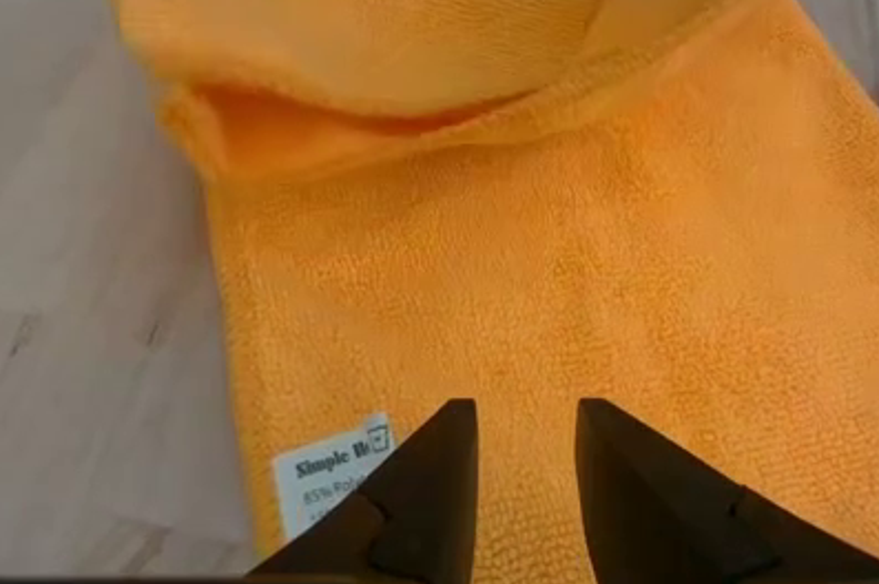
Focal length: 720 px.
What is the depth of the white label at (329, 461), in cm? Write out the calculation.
Actual size ~ 2.7 cm
Endpoints: (280, 503), (387, 414)
Size in pixels = sqrt((387 - 280)**2 + (503 - 414)**2) = 139 px
Depth = focal length * actual size / size in pixels = 720 * 2.7 / 139 = 14.0 cm
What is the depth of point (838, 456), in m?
0.160
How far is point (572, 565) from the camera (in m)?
0.138
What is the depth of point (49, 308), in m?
0.148
